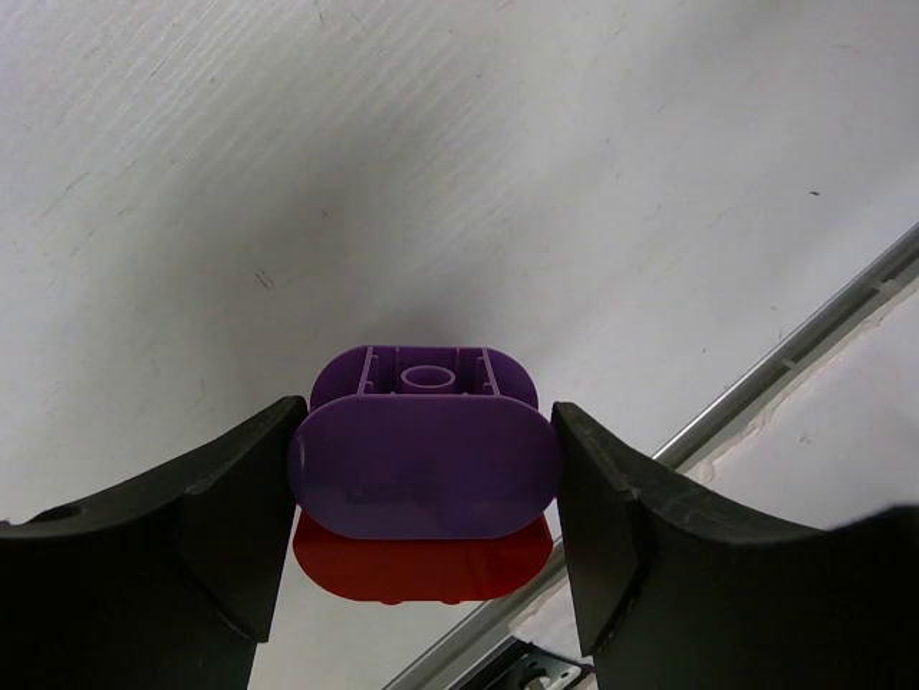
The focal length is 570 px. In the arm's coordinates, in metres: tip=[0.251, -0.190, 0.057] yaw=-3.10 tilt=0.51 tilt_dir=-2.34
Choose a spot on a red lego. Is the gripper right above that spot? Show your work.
Red lego: pixel (424, 568)
Going straight down, the gripper lands at: (428, 413)
Gap right in the picture ≈ -0.015 m
Gap up in the picture ≈ -0.014 m
Picture right, in the arm's axes = (cos(yaw), sin(yaw)) = (cos(-3.10), sin(-3.10)) = (-0.999, -0.042)
Picture up, in the arm's axes = (-sin(yaw), cos(yaw)) = (0.042, -0.999)
Move = gap right × picture right + gap up × picture up = -0.015 × (-0.999, -0.042) + (-0.014) × (0.042, -0.999) = (0.014, 0.015) m
Goal = tip + move = (0.251, -0.190) + (0.014, 0.015) = (0.265, -0.175) m
Length of the move = √(0.014² + 0.015²) = 0.021 m
Lined up (within 0.02 m)? 0.021 ≥ 0.02, so no
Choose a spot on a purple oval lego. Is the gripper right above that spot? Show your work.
Purple oval lego: pixel (424, 460)
Going straight down, the gripper lands at: (428, 413)
Gap right in the picture ≈ -0.011 m
Gap up in the picture ≈ 0.013 m (measured parallel to the ground, though from here the point appears below the landing spot)
Picture right, in the arm's axes = (cos(yaw), sin(yaw)) = (cos(-3.10), sin(-3.10)) = (-0.999, -0.042)
Picture up, in the arm's axes = (-sin(yaw), cos(yaw)) = (0.042, -0.999)
Move = gap right × picture right + gap up × picture up = -0.011 × (-0.999, -0.042) + 0.013 × (0.042, -0.999) = (0.012, -0.013) m
Goal = tip + move = (0.251, -0.190) + (0.012, -0.013) = (0.263, -0.203) m
Length of the move = √(0.012² + (-0.013)²) = 0.018 m
Lined up (within 0.02 m)? 0.018 < 0.02, so yes
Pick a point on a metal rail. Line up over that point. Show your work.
Metal rail: pixel (804, 345)
Going straight down, the gripper lands at: (428, 413)
Gap right in the picture ≈ 0.217 m
Gap up in the picture ≈ -0.053 m (measured parallel to the ground, though from here the point appears above the landing spot)
Picture right, in the arm's axes = (cos(yaw), sin(yaw)) = (cos(-3.10), sin(-3.10)) = (-0.999, -0.042)
Picture up, in the arm's axes = (-sin(yaw), cos(yaw)) = (0.042, -0.999)
Move = gap right × picture right + gap up × picture up = 0.217 × (-0.999, -0.042) + (-0.053) × (0.042, -0.999) = (-0.219, 0.044) m
Goal = tip + move = (0.251, -0.190) + (-0.219, 0.044) = (0.032, -0.146) m
Length of the move = √((-0.219)² + 0.044²) = 0.223 m
Lined up to begin with (within 0.02 m)? 0.223 ≥ 0.02, so no
